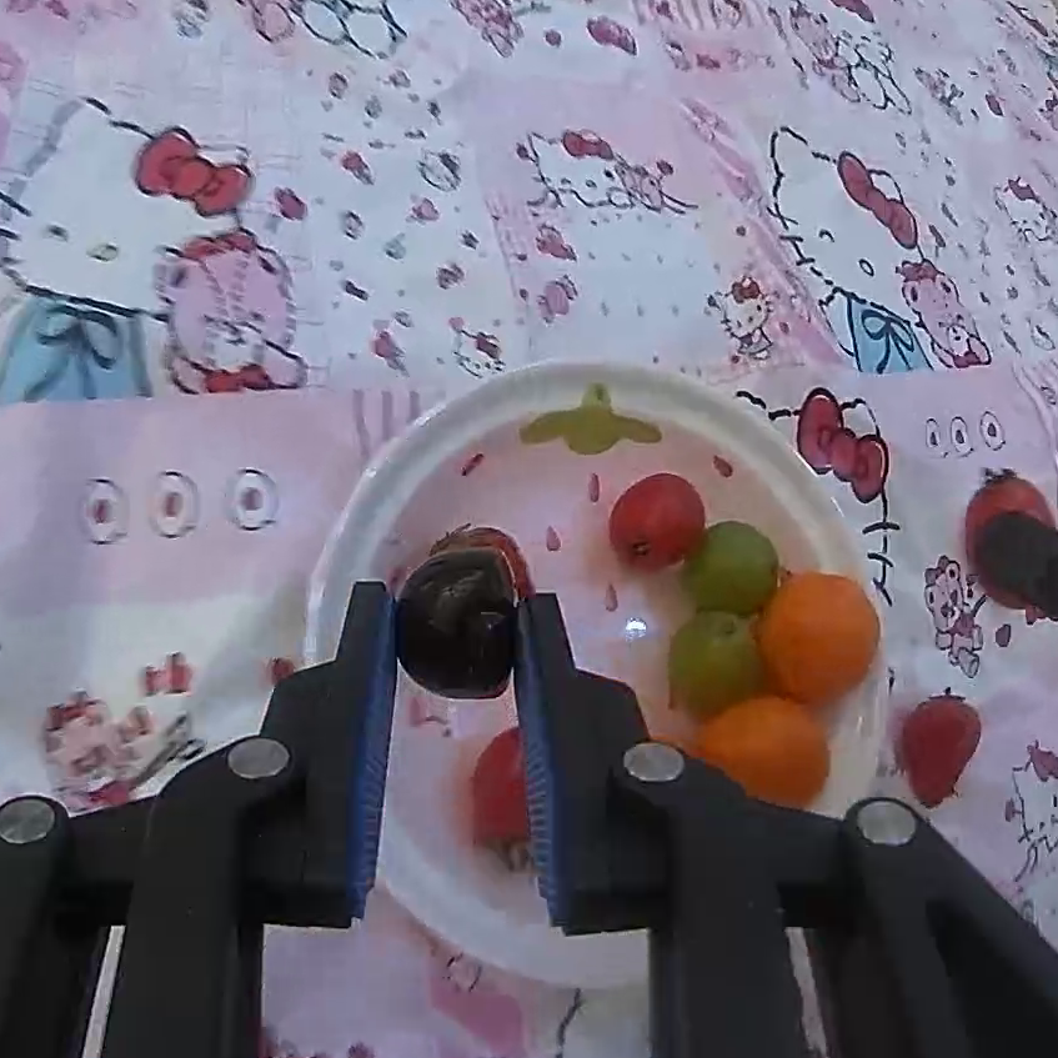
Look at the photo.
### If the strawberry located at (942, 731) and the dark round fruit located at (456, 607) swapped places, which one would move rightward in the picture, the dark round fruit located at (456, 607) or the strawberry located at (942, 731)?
The dark round fruit

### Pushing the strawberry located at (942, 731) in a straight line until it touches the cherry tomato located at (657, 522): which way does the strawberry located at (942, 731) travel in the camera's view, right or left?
Left

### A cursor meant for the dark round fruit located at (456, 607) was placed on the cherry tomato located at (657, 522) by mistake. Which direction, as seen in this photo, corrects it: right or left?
Left

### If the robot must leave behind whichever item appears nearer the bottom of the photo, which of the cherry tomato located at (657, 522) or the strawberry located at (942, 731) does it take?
The cherry tomato

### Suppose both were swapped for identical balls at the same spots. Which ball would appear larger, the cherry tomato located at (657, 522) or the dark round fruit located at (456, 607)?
The dark round fruit

